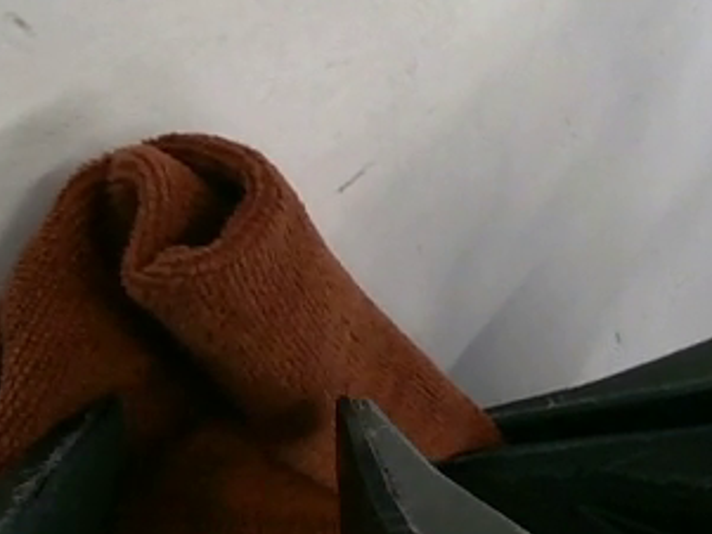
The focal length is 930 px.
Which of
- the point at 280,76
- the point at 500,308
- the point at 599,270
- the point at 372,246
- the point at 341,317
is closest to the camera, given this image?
the point at 341,317

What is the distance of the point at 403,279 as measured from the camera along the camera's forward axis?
21.6 cm

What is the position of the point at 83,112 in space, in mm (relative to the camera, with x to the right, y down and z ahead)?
(-44, -25, 147)

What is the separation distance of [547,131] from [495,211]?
3.3 centimetres

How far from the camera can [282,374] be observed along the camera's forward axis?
147 millimetres

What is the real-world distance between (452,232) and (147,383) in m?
0.11

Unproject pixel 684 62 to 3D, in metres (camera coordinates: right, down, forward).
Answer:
(0.115, -0.072, 0.332)

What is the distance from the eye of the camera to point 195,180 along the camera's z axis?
0.459 ft

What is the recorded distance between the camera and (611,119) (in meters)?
0.29

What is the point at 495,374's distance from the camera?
0.823ft

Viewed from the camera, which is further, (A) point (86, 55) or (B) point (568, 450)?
(B) point (568, 450)

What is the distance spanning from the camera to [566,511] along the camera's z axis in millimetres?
190

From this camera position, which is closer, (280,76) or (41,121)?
(41,121)

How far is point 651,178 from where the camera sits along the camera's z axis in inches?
12.50

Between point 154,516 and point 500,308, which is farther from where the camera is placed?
point 500,308

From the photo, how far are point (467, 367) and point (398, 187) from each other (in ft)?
0.18

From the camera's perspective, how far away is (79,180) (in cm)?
13.9

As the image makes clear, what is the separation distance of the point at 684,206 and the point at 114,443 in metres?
0.26

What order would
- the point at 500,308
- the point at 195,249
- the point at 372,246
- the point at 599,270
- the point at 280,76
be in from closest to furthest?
the point at 195,249 < the point at 280,76 < the point at 372,246 < the point at 500,308 < the point at 599,270

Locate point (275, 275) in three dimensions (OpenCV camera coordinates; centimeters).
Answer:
(-1.2, 0.1, 14.0)

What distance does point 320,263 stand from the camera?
150 millimetres

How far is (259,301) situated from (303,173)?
0.181ft

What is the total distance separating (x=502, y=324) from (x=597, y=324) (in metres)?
0.06
